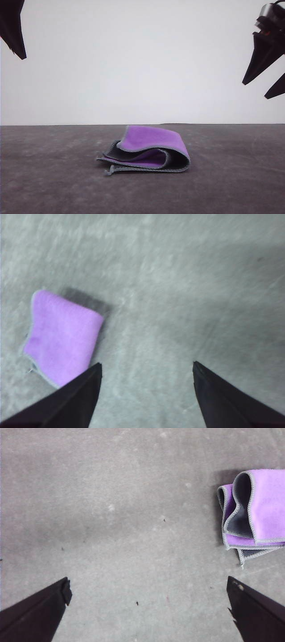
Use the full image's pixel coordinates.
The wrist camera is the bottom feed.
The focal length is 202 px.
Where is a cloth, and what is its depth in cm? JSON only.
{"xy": [253, 513], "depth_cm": 29.5}
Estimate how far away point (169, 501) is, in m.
0.312
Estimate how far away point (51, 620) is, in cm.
9.5
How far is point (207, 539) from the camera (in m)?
0.316
